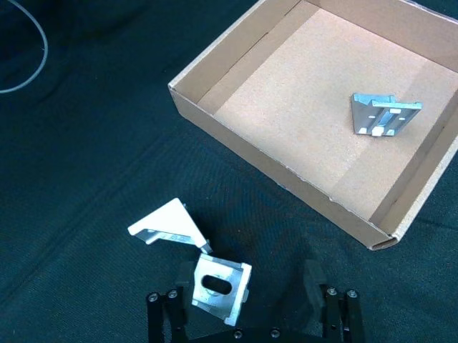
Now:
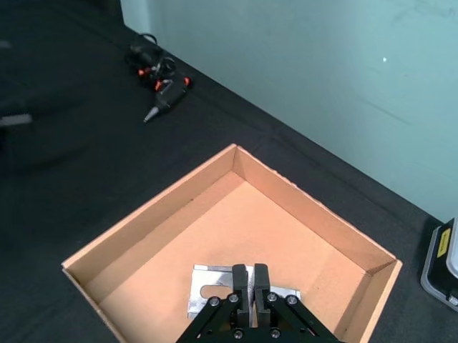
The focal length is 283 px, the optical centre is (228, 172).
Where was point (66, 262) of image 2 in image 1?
[171, 82]
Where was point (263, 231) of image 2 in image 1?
[347, 52]
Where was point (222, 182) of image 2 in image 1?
[295, 13]
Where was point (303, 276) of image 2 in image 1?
[394, 87]
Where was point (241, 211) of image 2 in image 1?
[321, 37]
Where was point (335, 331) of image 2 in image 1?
[433, 129]
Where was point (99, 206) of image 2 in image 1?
[179, 51]
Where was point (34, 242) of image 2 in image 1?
[132, 86]
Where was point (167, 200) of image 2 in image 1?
[248, 26]
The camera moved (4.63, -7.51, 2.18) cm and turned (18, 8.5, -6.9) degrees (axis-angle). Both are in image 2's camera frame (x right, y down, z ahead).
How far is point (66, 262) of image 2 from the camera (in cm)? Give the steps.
Same point in image 1: (171, 82)
Lens distortion: small
With the camera's turn undone = (171, 82) rotated by (-18, -8.5, 6.9) degrees = (136, 164)
Disparity in y = 164 - 262 = -98 px
Pixels from centre = 164 - 172 = -8 px
Depth = (focal length · move down - pixels from centre · move ahead) / disparity = (283 · (-7.51) - (-8) · 2.18) / (-98) = (-2125.33 - (-17.44)) / (-98) = -2107.89 / (-98) = 21.5 cm
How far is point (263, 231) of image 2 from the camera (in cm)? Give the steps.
Same point in image 1: (347, 52)
Lens distortion: small
With the camera's turn undone = (347, 52) rotated by (-18, -8.5, 6.9) degrees = (301, 161)
Disparity in y = 161 - 231 = -70 px
Pixels from centre = 161 - 172 = -11 px
Depth = (focal length · move down - pixels from centre · move ahead) / disparity = (283 · (-7.51) - (-11) · 2.18) / (-70) = (-2125.33 - (-23.98)) / (-70) = -2101.35 / (-70) = 30.0 cm
